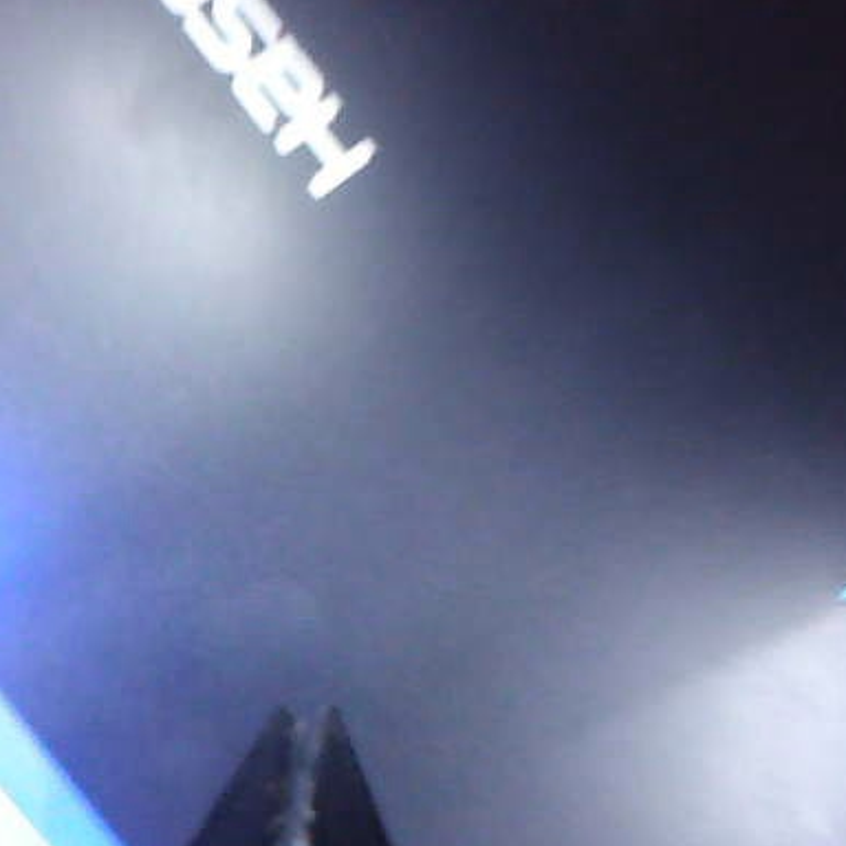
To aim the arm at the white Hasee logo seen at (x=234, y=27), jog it 27 mm to the left and 28 mm up.
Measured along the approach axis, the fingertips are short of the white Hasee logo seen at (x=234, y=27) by 143 mm.
